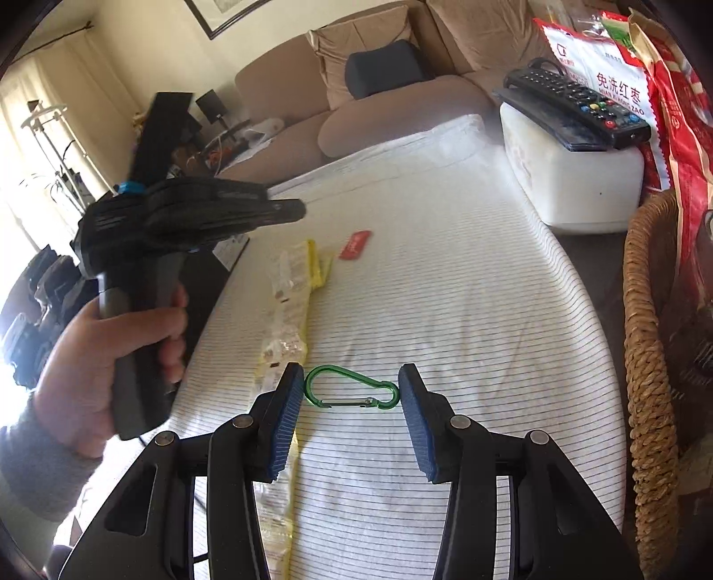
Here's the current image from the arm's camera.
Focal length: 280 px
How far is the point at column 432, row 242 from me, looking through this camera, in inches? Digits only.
10.4
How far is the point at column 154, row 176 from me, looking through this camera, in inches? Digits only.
4.3
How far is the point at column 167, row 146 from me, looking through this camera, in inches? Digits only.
4.4
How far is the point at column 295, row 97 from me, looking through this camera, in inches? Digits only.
46.0
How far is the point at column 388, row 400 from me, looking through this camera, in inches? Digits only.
7.2
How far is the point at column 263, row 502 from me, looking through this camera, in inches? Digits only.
6.1
